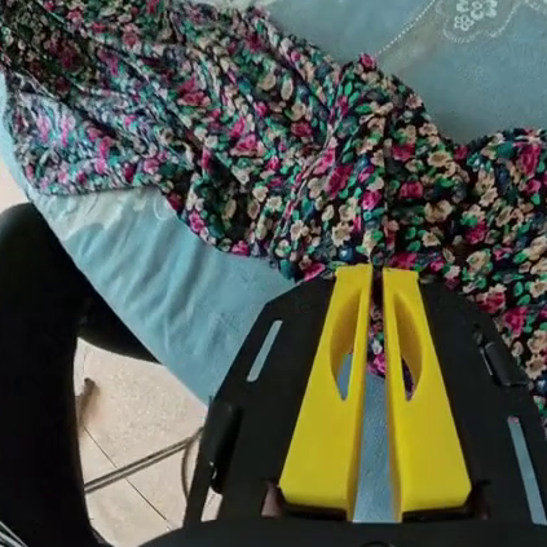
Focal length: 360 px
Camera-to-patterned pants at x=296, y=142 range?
I'd say 0.256 m.
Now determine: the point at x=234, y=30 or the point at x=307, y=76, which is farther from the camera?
The point at x=234, y=30 is further.
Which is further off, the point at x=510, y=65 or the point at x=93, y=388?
It's the point at x=93, y=388.
